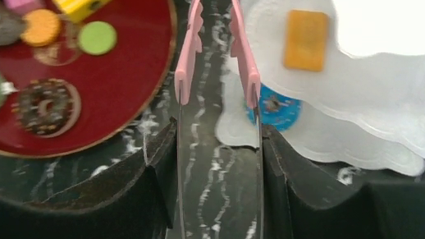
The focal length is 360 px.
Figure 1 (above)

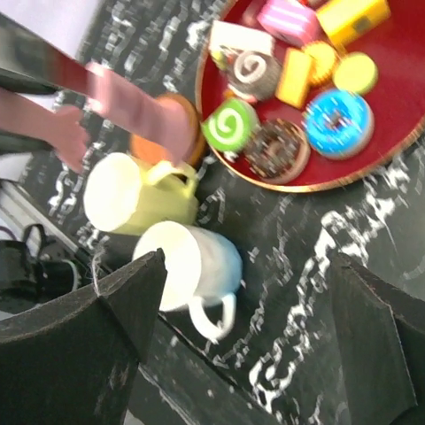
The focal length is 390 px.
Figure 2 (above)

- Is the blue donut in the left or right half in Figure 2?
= right
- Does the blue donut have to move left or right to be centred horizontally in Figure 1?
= left
